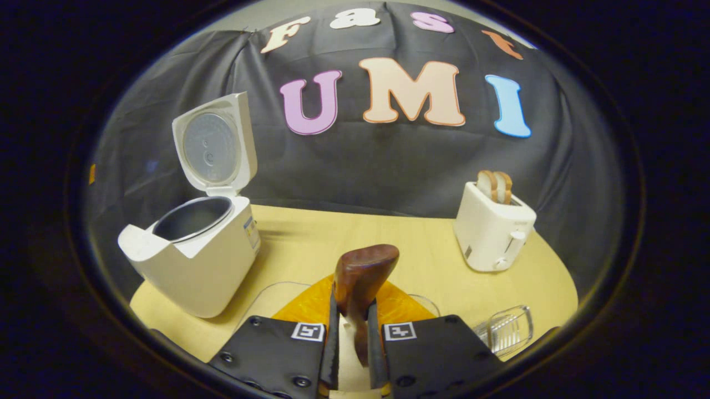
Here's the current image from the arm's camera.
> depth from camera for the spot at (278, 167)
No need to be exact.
66 cm.
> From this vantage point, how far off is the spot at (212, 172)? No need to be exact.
29 cm.
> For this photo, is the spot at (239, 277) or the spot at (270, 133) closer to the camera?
The spot at (239, 277).
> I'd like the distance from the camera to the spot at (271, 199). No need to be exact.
71 cm.
